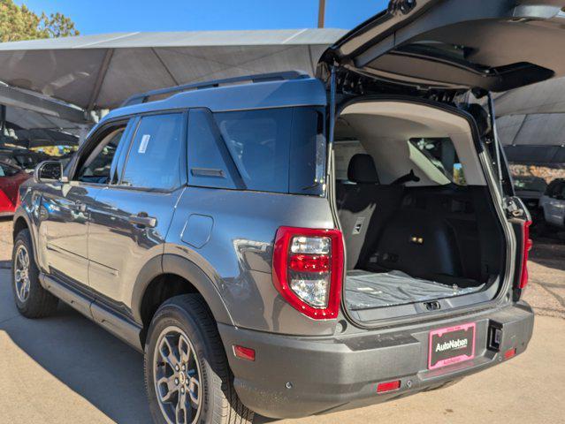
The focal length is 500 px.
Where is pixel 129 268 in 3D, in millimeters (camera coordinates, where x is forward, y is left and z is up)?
(3035, 937, -344)

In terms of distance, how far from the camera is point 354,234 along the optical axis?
3.83 metres

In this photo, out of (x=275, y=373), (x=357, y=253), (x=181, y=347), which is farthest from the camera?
(x=357, y=253)

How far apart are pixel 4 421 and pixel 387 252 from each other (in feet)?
9.34

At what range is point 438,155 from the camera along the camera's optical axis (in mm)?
4688

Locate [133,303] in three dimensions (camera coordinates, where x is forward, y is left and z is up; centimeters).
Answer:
(303, 91, -56)

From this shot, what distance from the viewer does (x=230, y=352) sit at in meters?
2.31

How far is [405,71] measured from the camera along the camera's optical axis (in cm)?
268

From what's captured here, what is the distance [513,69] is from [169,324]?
94.3 inches

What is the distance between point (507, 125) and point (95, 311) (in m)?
22.1

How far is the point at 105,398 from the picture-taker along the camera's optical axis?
10.9 feet

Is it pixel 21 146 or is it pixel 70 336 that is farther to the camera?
pixel 21 146

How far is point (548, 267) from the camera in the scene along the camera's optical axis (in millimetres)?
8938

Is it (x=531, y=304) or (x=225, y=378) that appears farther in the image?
(x=531, y=304)

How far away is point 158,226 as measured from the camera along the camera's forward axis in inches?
110

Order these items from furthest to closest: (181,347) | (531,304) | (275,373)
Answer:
(531,304) > (181,347) > (275,373)

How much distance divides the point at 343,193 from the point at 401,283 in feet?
2.73

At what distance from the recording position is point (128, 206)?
3.11 meters

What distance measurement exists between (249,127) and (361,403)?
4.80 feet

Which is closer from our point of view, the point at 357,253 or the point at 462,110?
the point at 462,110

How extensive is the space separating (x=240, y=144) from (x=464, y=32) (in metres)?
1.20

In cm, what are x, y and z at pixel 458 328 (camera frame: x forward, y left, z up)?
(258, -92, -61)

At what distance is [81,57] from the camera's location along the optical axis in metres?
13.0
